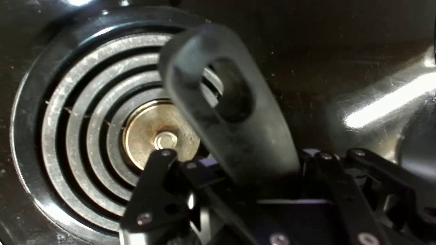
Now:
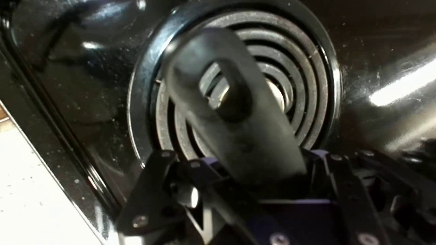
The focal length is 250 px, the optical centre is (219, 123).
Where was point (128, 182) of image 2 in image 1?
[11, 211]
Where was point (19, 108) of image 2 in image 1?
out of view
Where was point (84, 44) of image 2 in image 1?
out of view
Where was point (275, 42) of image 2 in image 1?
hidden
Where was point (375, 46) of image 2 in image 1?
[308, 76]
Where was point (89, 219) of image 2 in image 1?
out of view
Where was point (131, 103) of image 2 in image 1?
[15, 126]
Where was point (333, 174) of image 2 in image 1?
on the gripper
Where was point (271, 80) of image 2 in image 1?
hidden
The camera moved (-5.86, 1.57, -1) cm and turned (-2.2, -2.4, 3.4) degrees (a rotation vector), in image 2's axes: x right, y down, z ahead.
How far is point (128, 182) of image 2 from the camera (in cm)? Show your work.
Match in image 1: (11, 211)
Lens distortion: small
With the camera's turn undone = (11, 211) rotated by (2.2, 2.4, -3.4) degrees = (36, 209)
Shift in x = 36 - 128 = -92 px
Pixels from centre = 36 - 219 = -183 px
Depth = (focal length × move right - pixels from centre × move ahead) / shift = (250 × (-5.86) - (-183) × (-1)) / (-92) = (-1465 - 183) / (-92) = -1648 / (-92) = 17.9 cm
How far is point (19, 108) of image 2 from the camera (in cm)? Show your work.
Match in image 1: out of view, so can't triangulate
Estimated depth ≈ 14.0 cm
